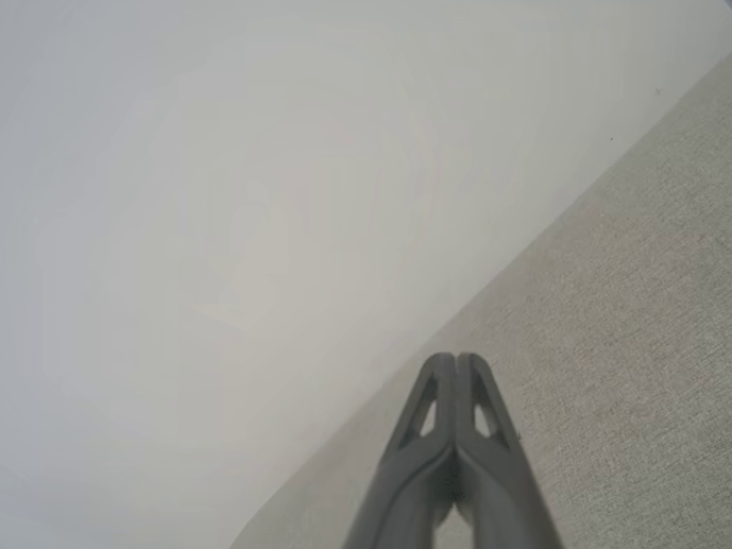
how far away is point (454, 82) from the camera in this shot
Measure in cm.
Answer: I'd estimate 55.3 centimetres.
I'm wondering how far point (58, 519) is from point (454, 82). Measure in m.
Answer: Somewhere around 0.811 metres.
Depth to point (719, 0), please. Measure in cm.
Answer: Around 49.7 centimetres.
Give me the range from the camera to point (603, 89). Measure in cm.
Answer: Approximately 53.7 centimetres.
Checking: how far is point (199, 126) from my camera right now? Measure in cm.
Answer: Close to 58.8 centimetres.
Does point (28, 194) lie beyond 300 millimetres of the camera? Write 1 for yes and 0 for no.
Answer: 1
